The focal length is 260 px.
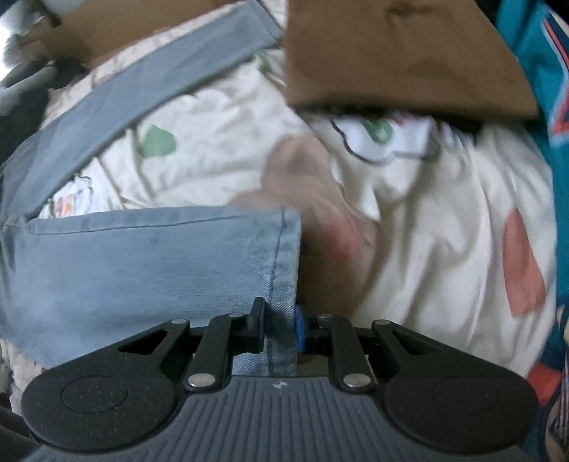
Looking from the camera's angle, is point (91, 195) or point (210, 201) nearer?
point (210, 201)

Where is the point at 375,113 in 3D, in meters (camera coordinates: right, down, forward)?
(0.093, -0.124, 0.216)

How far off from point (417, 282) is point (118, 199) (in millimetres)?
324

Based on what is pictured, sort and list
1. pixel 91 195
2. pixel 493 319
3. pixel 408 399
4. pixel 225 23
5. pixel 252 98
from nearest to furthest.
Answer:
pixel 408 399, pixel 493 319, pixel 252 98, pixel 91 195, pixel 225 23

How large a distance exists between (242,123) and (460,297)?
0.263 m

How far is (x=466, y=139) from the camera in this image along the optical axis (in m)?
0.193

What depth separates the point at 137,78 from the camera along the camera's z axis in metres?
0.366

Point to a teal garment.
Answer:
(547,70)

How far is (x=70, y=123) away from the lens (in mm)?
394

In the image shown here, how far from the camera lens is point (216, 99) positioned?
0.265m

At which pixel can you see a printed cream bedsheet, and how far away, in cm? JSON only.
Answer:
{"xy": [221, 127], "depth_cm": 25.8}

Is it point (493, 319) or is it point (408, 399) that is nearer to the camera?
point (408, 399)

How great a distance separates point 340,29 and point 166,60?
33.5cm

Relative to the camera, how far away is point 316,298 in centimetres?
19.9

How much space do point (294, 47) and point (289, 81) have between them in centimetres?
4.1

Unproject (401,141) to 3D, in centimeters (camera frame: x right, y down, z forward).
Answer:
(11.1, -9.0, 20.3)

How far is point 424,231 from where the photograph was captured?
0.189 metres

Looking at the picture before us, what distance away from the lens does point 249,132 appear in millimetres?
247

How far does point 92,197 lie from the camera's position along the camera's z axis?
0.291 m
